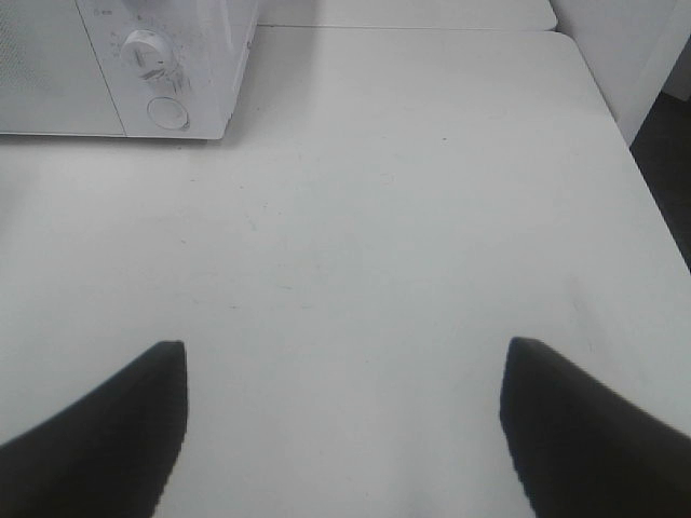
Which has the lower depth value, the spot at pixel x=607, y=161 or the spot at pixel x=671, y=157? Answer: the spot at pixel x=607, y=161
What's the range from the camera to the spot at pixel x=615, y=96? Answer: 58.0 centimeters
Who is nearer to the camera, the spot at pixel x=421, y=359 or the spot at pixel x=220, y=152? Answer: the spot at pixel x=421, y=359
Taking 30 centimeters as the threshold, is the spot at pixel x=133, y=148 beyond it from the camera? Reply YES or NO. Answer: YES
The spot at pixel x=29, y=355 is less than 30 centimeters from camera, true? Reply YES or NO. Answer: NO
